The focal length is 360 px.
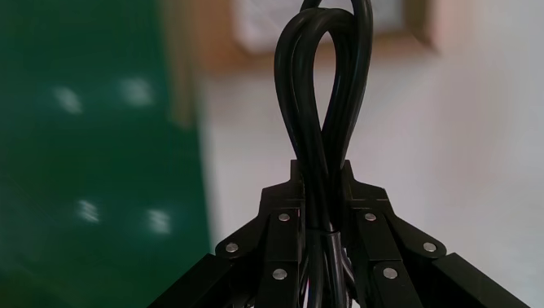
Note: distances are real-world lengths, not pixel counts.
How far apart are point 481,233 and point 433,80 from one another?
0.116 meters

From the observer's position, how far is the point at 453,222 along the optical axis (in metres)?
0.251

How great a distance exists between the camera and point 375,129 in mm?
267

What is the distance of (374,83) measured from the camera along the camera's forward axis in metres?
0.262

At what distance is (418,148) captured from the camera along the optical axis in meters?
0.253

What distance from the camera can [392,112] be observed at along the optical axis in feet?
0.850

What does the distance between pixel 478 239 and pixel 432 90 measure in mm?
114

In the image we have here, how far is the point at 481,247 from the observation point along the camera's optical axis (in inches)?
9.63

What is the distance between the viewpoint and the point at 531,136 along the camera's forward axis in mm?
220

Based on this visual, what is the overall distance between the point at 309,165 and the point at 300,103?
2.5cm

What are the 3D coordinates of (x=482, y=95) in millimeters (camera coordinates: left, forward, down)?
(-144, 231, -40)

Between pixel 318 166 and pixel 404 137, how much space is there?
14.3 cm

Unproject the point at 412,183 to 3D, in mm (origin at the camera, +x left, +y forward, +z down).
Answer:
(-106, 259, 22)

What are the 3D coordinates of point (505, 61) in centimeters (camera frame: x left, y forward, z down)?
(-15.4, 22.3, -6.1)

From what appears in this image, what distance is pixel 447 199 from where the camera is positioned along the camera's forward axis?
9.84 inches

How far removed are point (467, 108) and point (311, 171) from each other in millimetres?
157

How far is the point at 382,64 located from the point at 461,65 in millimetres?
54

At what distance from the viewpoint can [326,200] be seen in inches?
5.62
